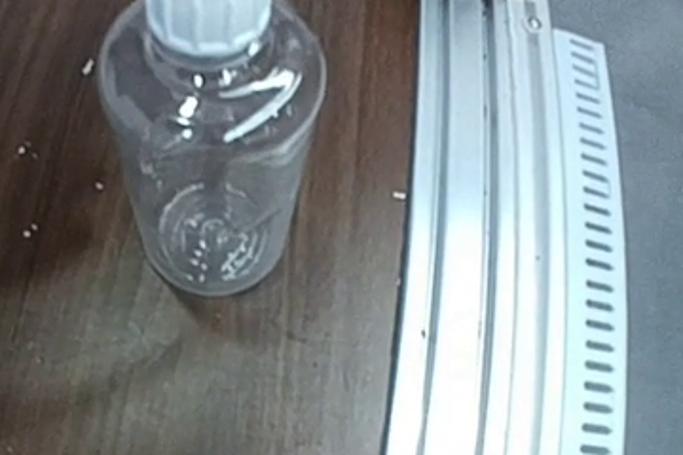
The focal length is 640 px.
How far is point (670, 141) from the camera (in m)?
0.343
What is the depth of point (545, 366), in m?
0.297
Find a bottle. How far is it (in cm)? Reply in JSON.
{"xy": [209, 65], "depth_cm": 15.5}
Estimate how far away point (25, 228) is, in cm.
30.5
